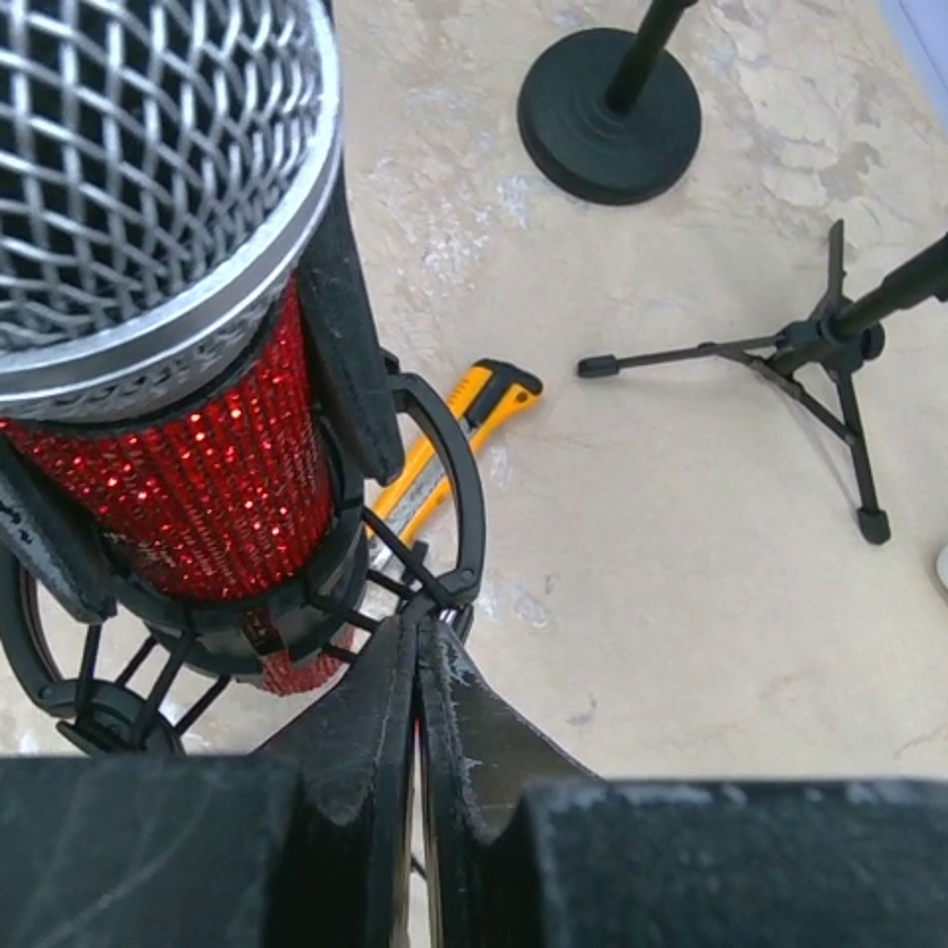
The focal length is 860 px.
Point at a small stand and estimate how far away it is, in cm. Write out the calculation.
Position in the image: (611, 103)
Edges: (517, 107), (697, 100)
Apparent size = sqrt((697 - 517)^2 + (107 - 100)^2) = 180 px
Real size: about 10.8 cm
Depth = focal length * real size / apparent size = 860 * 10.8 / 180 = 51.6 cm
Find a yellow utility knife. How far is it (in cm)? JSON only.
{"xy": [500, 390], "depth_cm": 45.4}
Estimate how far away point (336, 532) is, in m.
0.152
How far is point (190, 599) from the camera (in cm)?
14.3
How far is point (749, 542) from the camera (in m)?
0.474
